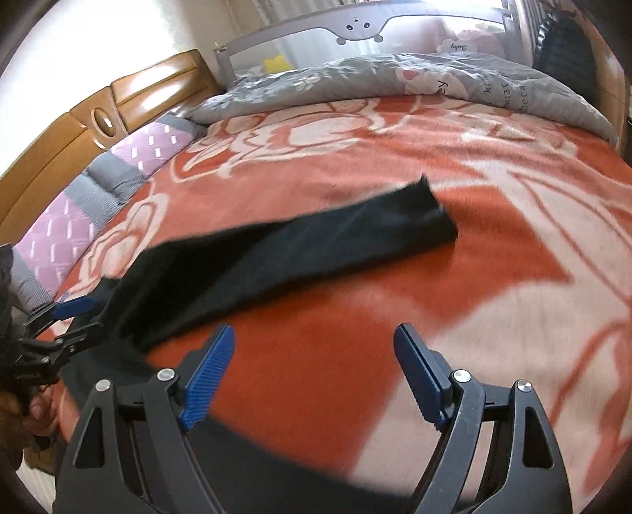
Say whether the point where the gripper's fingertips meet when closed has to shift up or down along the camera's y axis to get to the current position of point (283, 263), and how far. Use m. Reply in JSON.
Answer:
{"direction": "up", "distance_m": 0.036}

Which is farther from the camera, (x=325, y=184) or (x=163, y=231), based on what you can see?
(x=163, y=231)

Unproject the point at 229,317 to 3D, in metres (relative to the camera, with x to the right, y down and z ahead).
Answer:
(-0.096, 0.062, 0.261)

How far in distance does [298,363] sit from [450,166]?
36.8cm

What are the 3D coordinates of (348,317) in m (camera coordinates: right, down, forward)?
(0.034, 0.052, 0.226)

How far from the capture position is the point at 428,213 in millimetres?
252

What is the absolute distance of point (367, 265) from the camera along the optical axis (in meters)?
0.252

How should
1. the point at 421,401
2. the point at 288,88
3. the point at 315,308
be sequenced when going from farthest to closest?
the point at 288,88
the point at 315,308
the point at 421,401

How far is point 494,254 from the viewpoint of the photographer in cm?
21.6

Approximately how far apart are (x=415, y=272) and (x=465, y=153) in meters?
0.294

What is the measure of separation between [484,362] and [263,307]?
0.227m

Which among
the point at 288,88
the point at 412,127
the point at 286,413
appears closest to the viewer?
the point at 286,413

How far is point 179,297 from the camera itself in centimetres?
28.6

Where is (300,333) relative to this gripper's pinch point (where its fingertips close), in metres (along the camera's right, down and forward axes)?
(-0.013, 0.033, 0.099)

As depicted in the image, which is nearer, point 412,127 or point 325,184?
point 325,184

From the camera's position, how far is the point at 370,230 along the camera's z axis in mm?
270

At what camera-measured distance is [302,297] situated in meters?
0.254

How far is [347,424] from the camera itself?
0.161 metres

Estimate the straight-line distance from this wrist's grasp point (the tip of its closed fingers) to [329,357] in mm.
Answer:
91

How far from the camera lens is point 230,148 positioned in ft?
2.206

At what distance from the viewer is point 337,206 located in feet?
1.106

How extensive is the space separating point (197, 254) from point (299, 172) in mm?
249

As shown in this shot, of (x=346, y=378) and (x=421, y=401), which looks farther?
(x=346, y=378)

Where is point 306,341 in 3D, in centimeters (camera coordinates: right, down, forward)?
(-0.7, 7.5, 22.2)

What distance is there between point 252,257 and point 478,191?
0.330m

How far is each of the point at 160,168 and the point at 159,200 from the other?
41.7 cm

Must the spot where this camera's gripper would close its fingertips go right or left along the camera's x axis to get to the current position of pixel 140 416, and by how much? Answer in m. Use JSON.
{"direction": "left", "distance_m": 0.060}
